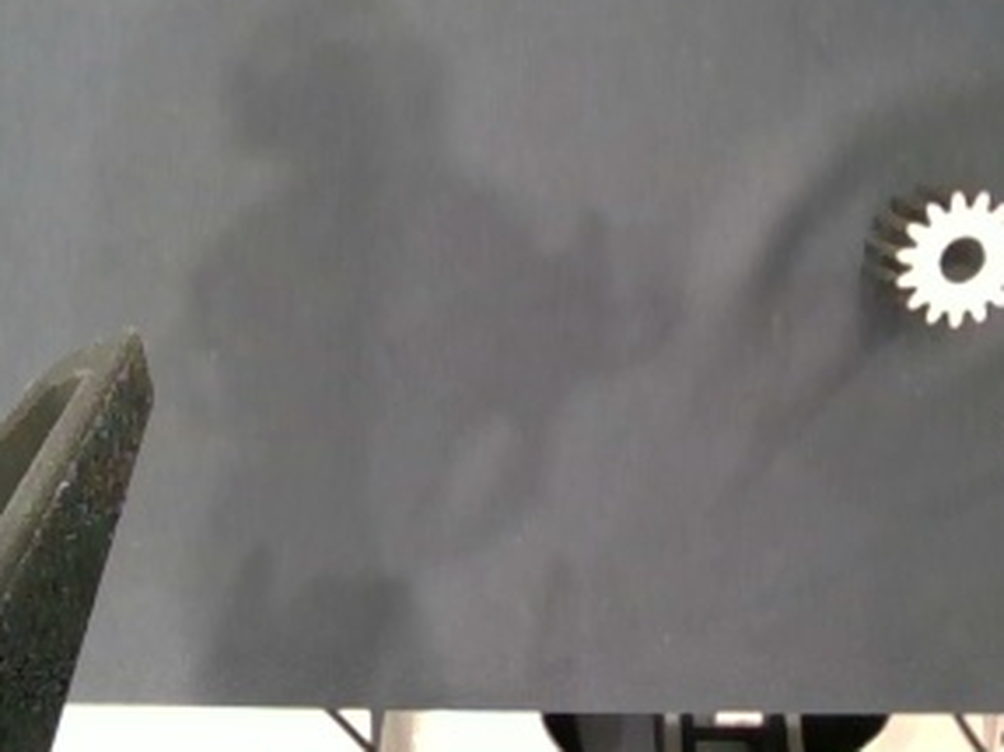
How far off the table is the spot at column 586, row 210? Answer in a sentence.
Its height is 0.0 inches.

